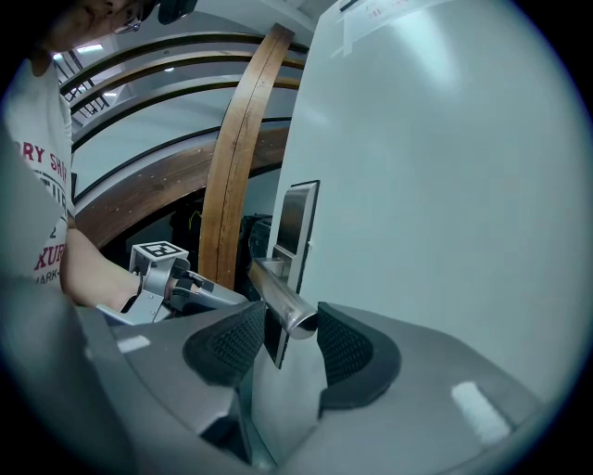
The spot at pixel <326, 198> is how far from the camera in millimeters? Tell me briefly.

Roughly 164 millimetres.

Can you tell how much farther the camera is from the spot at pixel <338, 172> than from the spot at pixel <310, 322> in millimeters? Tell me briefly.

Roughly 57 millimetres.

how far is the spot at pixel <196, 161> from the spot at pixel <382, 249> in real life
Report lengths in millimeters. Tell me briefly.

Roughly 749 millimetres.

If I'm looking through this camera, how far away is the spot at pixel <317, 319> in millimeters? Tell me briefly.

Approximately 94 millimetres.

